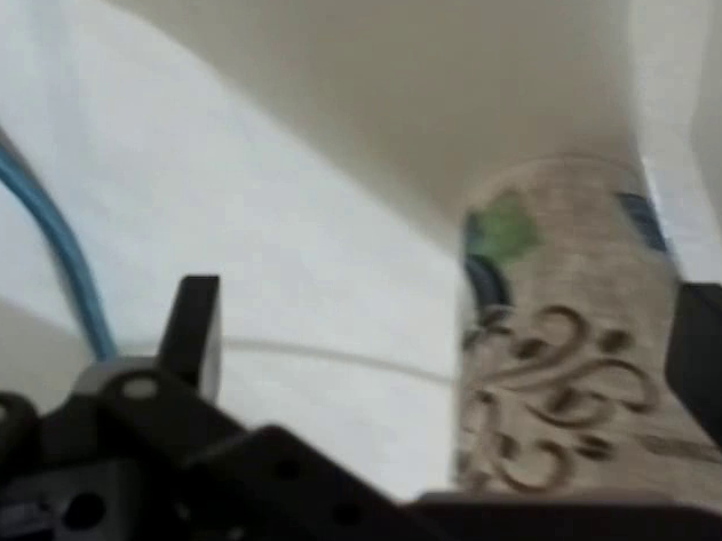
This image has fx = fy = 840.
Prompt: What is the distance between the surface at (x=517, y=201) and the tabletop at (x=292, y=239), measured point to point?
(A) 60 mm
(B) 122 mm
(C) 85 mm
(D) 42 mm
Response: C

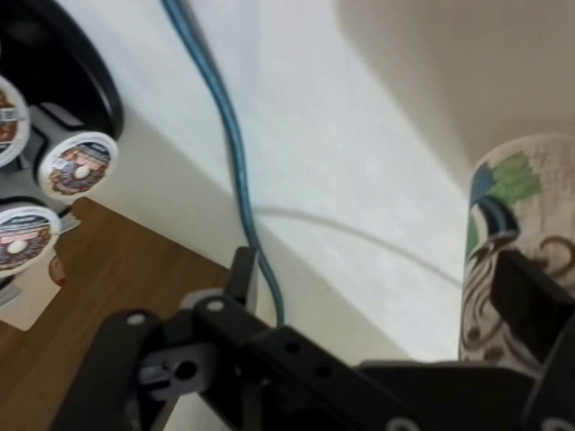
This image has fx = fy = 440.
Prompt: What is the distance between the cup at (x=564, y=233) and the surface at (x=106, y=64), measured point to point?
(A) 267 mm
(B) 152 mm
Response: A

